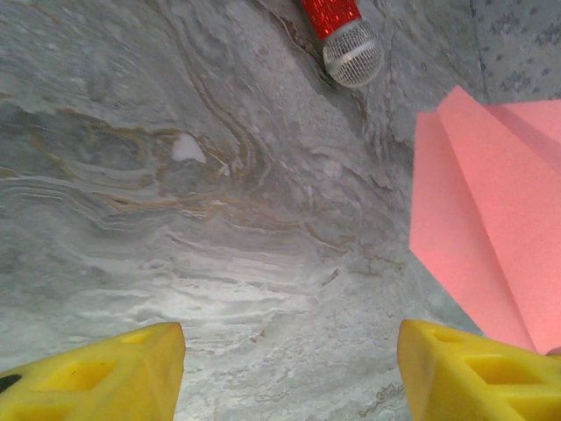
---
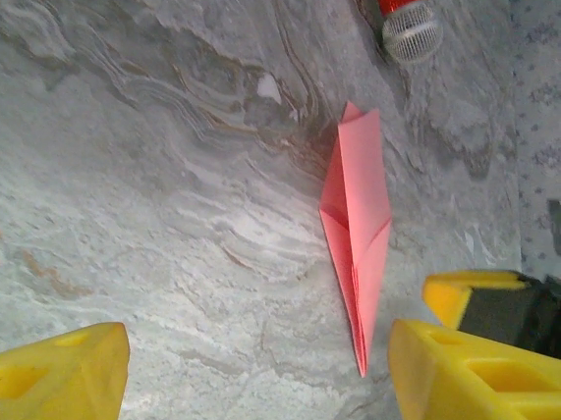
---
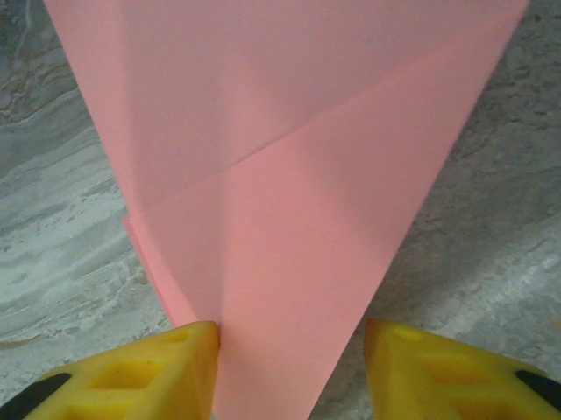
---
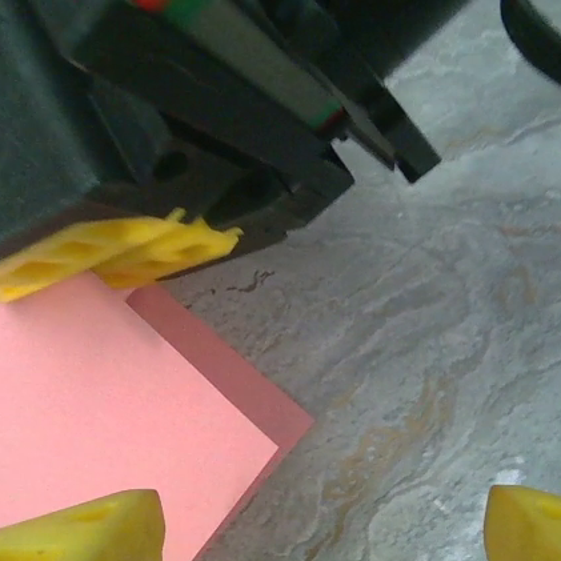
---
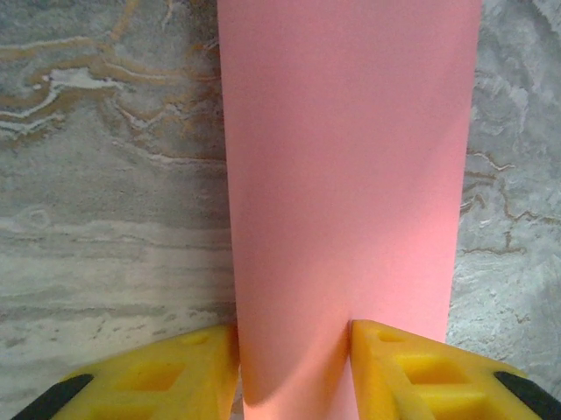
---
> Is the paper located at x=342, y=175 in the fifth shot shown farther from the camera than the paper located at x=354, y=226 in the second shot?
no
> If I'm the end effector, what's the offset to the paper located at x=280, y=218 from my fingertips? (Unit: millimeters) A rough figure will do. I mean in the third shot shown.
2 mm left, then 30 mm up, then 13 mm forward
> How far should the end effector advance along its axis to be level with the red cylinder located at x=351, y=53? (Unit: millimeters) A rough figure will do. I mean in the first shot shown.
235 mm
